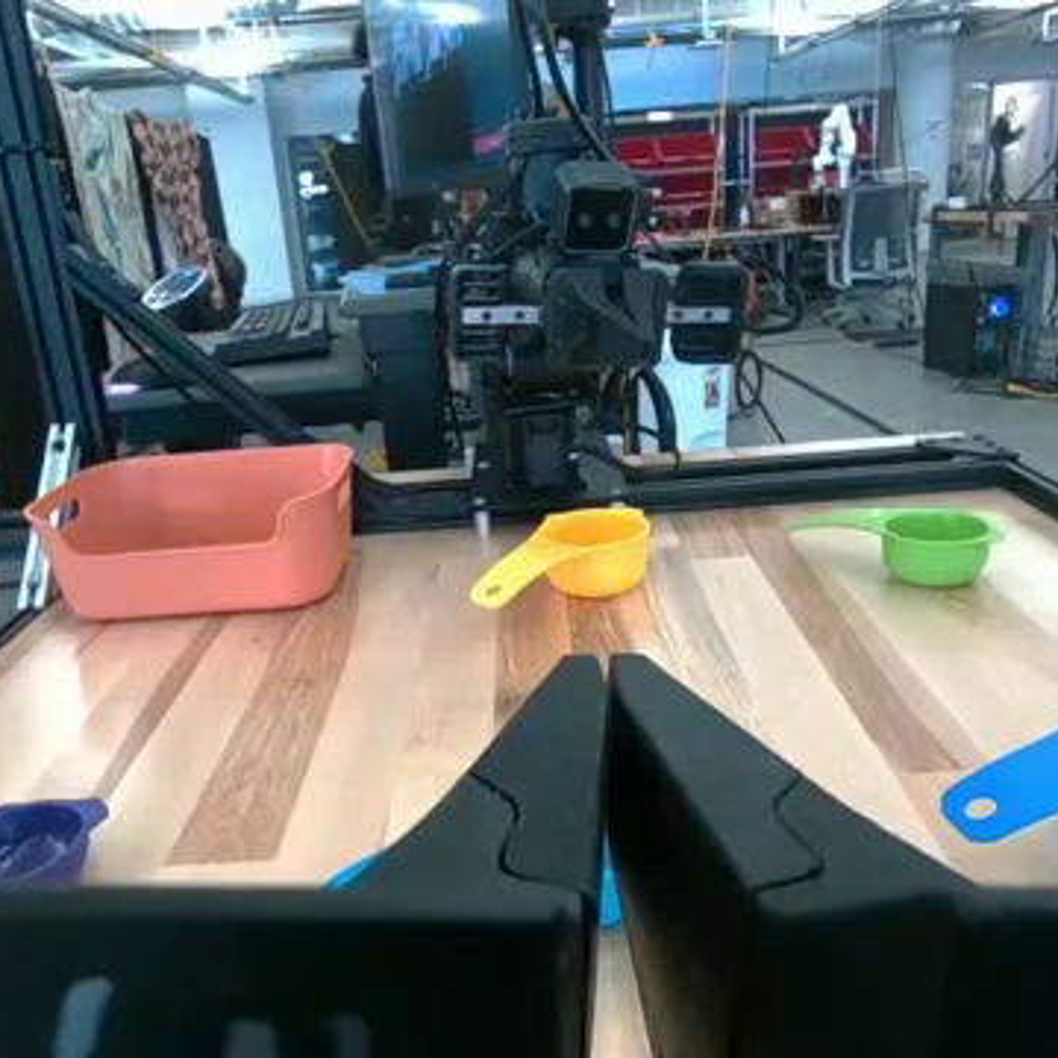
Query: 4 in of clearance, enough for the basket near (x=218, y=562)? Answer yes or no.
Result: no
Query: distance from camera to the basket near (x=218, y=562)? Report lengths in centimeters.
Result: 62.0
